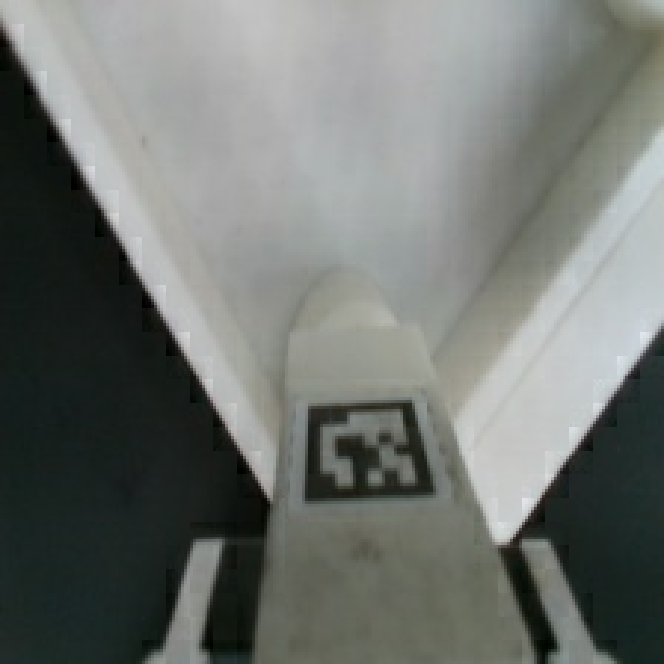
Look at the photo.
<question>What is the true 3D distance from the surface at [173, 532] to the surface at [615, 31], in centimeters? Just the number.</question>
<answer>16.2</answer>
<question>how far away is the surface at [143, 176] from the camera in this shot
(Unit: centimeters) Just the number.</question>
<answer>12.0</answer>
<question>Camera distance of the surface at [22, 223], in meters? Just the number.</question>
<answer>0.130</answer>
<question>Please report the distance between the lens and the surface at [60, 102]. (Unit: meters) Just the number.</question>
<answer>0.101</answer>
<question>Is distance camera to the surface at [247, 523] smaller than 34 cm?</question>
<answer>Yes.</answer>
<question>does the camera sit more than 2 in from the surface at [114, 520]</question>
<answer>Yes.</answer>
